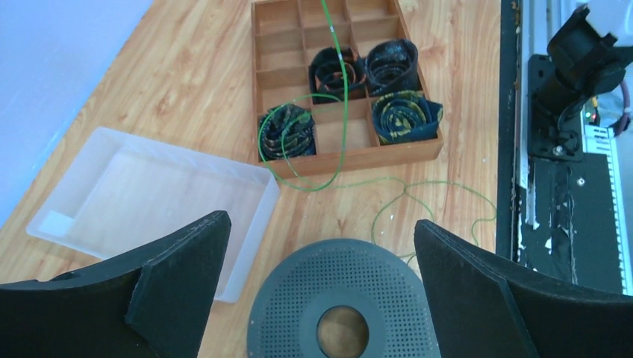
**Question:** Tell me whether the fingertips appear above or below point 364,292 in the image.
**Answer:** In the image, the fingertips are above point 364,292.

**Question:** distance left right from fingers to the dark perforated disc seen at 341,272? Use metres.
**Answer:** Around 0.021 metres right.

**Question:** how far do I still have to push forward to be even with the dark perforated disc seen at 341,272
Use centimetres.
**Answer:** About 7.0 centimetres along the axis.

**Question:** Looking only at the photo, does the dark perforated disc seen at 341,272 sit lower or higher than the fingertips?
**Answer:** In the photo, the dark perforated disc seen at 341,272 appears lower than the fingertips.

